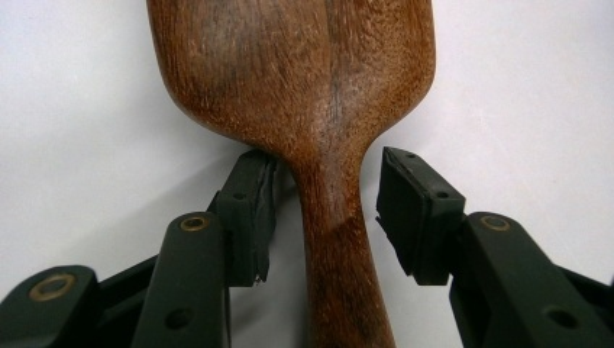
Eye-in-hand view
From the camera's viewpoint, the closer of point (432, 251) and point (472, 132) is point (432, 251).
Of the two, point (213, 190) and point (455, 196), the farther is point (213, 190).
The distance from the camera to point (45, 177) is 0.099 m.
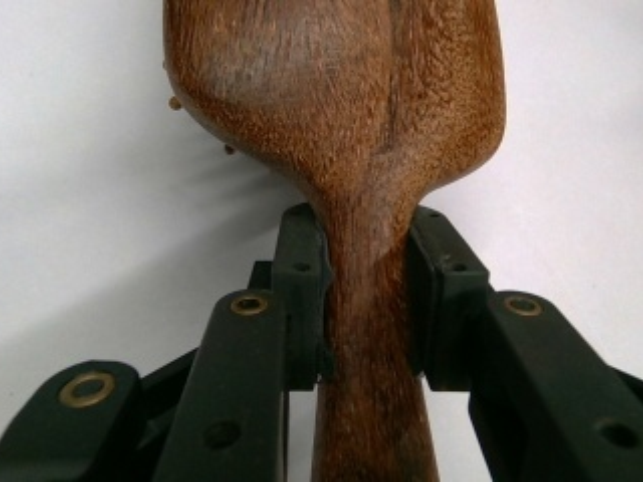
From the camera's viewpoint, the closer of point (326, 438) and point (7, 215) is point (326, 438).
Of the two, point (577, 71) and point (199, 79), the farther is point (577, 71).
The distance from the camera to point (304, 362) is 0.073 m.
